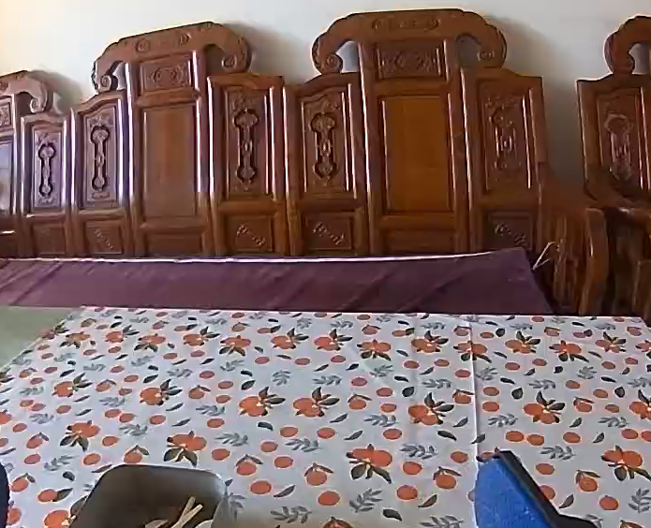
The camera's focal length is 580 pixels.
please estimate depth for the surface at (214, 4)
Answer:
Looks like 1.56 m.
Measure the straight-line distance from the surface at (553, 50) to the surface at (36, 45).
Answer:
Approximately 1.63 m.
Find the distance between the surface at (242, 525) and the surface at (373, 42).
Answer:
Straight line: 1.30 m.
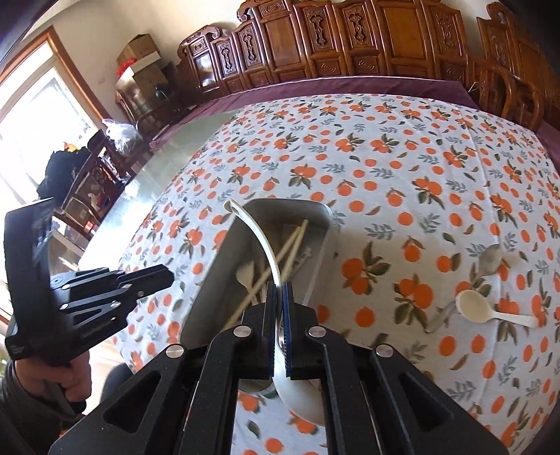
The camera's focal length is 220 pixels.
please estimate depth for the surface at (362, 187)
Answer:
Looks like 0.30 m.
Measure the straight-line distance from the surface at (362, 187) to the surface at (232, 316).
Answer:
Approximately 0.25 m.
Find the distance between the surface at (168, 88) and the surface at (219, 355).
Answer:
Straight line: 2.02 m.
